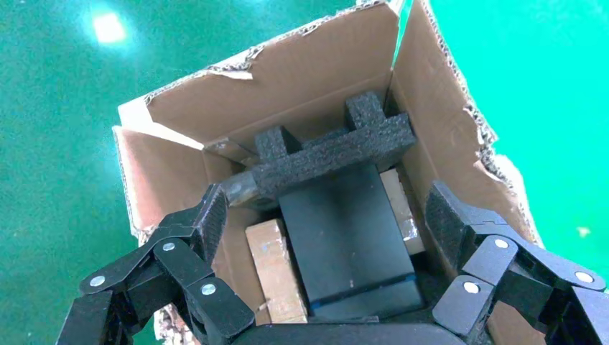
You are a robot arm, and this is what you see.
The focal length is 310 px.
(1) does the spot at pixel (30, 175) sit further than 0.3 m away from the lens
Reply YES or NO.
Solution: YES.
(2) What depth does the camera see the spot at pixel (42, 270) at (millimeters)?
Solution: 510
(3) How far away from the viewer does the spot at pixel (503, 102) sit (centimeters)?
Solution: 41
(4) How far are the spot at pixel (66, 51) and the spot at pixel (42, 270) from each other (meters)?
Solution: 0.37
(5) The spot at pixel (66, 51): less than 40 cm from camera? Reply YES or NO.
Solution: NO.
